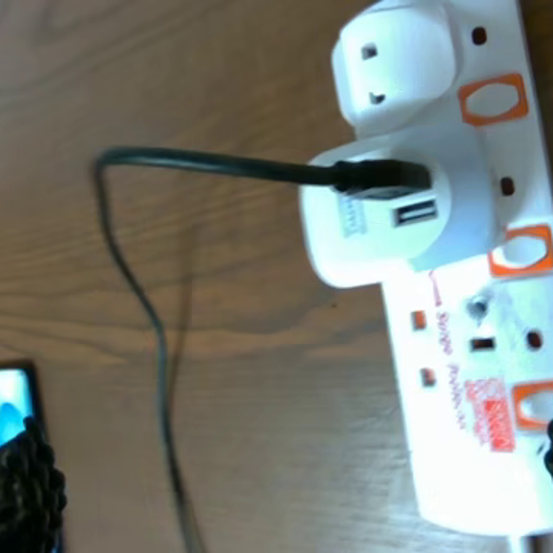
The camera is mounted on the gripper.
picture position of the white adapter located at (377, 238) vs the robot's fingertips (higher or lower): higher
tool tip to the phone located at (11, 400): 386 millimetres
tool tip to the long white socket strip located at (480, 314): 113 millimetres
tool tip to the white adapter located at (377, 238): 90 millimetres
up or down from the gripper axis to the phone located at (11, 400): down
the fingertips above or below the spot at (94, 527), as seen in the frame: above
